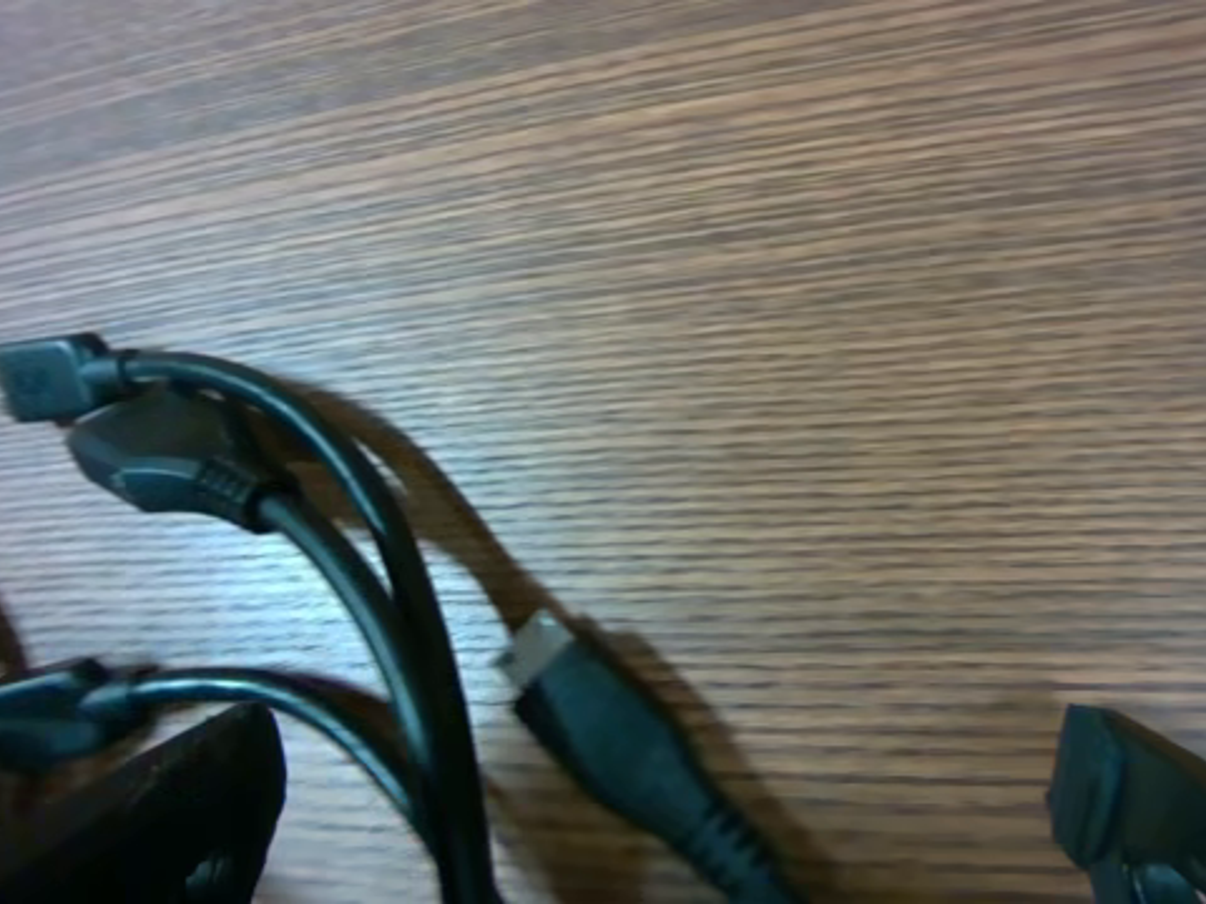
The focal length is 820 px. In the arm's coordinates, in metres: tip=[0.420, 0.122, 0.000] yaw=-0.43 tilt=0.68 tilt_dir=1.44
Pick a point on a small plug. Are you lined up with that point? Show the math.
Small plug: pixel (54, 372)
Spot straight below the gripper: (708, 732)
Offset right in the picture ~ -0.121 m
Offset up in the picture ~ 0.058 m
Picture right, in the arm's axes = (cos(yaw), sin(yaw)) = (cos(-0.43), sin(-0.43)) = (0.909, -0.417)
Picture up, in the arm's axes = (-sin(yaw), cos(yaw)) = (0.417, 0.909)
Move = offset right * picture right + offset up * picture up = -0.121 * (0.909, -0.417) + 0.058 * (0.417, 0.909) = (-0.086, 0.103) m
Target = tip + move = (0.420, 0.122) + (-0.086, 0.103) = (0.334, 0.225) m
Length of the move = sqrt((-0.086)**2 + 0.103**2) = 0.134 m
Lined up (within 0.02 m)? 0.134 >= 0.02, so no
